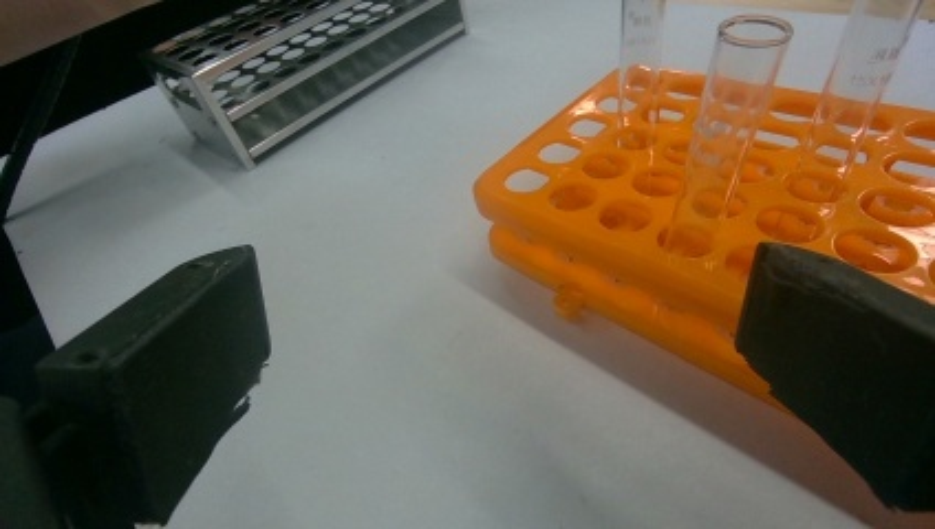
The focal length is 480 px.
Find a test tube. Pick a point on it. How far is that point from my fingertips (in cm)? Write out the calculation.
Where the fingertips would meet: at (504, 292), depth ≈ 11.2 cm
Test tube: at (755, 36), depth ≈ 10.6 cm
Forward = object depth - fingertip depth = 10.6 - 11.2 = -0.6 cm
Right of the fingertips ≈ 5.5 cm
Down from the fingertips ≈ -5.7 cm
Total distance = sqrt(forward^2 + right^2 + down^2) = sqrt((-0.6)^2 + 5.5^2 + (-5.7)^2) = 7.9 cm
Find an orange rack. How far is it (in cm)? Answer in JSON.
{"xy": [576, 199], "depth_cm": 18.8}
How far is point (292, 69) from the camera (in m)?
0.35
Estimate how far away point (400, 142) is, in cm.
33.4
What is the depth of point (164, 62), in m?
0.33
